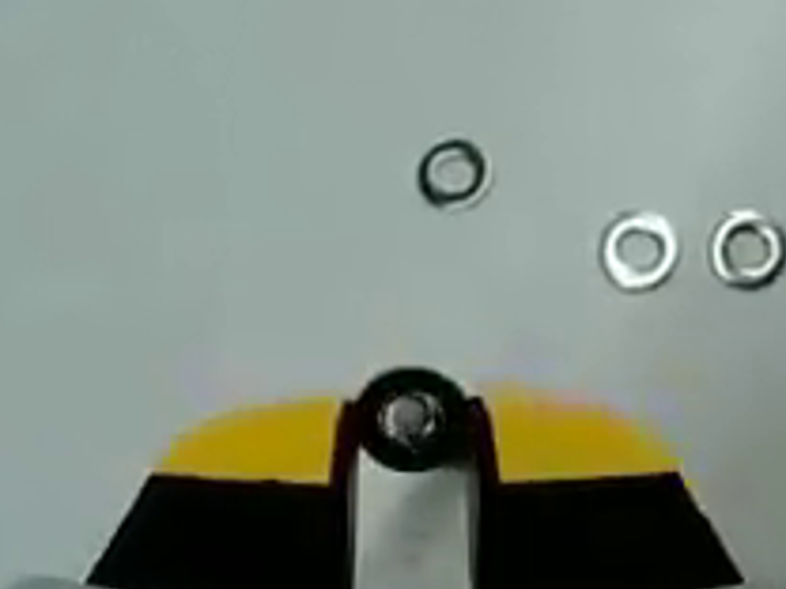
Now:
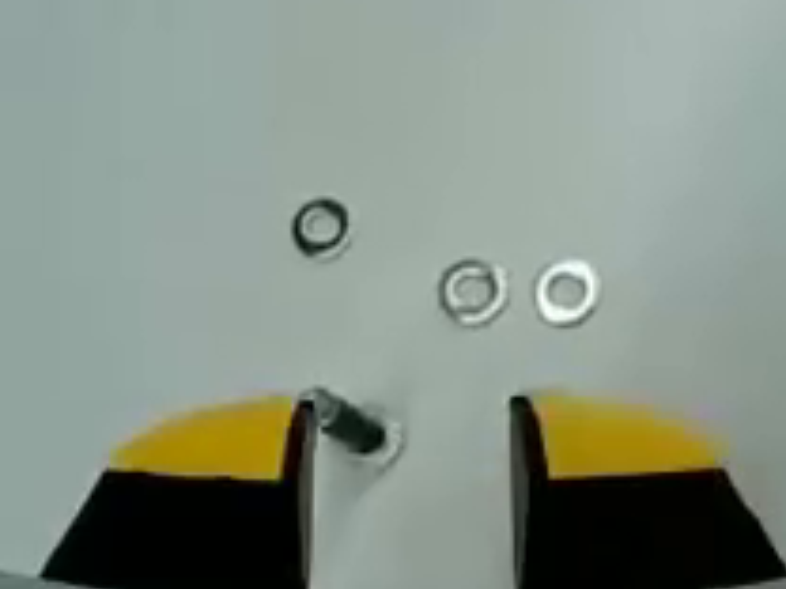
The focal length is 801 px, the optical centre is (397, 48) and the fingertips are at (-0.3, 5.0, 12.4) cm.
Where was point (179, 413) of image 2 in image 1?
[232, 409]
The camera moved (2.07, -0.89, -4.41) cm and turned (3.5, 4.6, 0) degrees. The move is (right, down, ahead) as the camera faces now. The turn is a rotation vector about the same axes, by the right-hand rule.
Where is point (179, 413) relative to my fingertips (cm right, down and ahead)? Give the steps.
Match in image 1: (232, 409)
Lens distortion: too large to triangulate
Depth ≈ 21.8 cm
Right of the camera ≈ -6.6 cm
Down from the camera ≈ 11.0 cm
From the fingertips = (right, down, depth) - fingertips = (-6.6, 11.0, 21.8) - (-0.3, 5.0, 12.4) = (-6.3, 6.0, 9.4) cm
Would closing now pinch that exact spot? no
